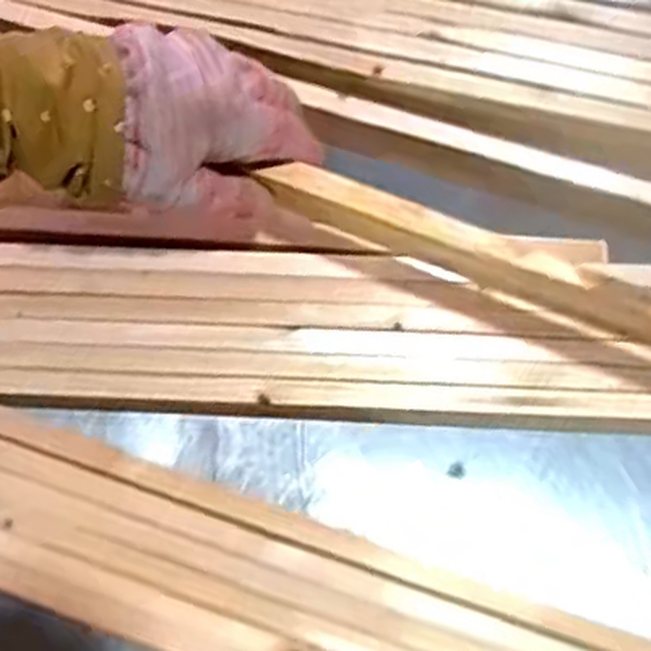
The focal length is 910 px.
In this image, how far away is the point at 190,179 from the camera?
17.05 inches

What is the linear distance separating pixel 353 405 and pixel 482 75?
0.723 feet

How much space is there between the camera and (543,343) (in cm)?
51.3

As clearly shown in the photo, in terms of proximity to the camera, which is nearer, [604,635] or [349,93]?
[604,635]

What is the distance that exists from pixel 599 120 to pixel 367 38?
0.15 m

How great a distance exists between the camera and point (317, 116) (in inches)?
21.45

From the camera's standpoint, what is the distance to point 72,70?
0.40 meters

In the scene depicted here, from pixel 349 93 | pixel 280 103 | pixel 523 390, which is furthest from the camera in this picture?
pixel 349 93

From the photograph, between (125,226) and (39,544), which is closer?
(39,544)

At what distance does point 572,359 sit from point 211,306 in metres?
0.20

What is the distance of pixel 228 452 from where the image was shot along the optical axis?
0.53 m

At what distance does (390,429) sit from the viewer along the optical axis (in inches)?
21.34

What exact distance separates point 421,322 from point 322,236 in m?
0.07

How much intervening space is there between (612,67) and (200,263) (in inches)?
10.87

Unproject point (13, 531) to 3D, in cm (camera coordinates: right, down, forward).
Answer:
(-16.6, 11.0, 47.2)

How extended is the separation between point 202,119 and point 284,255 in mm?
126

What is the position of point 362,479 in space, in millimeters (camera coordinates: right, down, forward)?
(21, 89, 530)

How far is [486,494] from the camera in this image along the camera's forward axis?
52.9 centimetres

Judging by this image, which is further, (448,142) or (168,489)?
(448,142)

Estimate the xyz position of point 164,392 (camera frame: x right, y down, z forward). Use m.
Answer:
(-0.090, 0.037, 0.501)

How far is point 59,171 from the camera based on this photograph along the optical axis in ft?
1.36

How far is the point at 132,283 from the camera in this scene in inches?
20.31

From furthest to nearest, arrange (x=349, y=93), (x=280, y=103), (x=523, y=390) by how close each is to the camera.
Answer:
(x=349, y=93) → (x=523, y=390) → (x=280, y=103)
